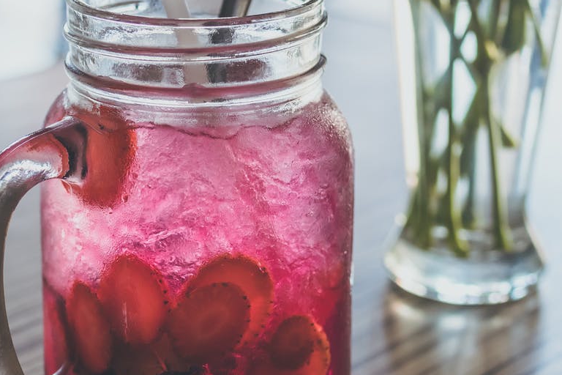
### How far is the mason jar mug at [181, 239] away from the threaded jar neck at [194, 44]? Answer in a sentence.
It's about 2.0 in.

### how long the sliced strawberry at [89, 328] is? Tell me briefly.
Roughly 1.0 in.

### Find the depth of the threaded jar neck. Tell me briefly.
About 18.2 in from the camera.

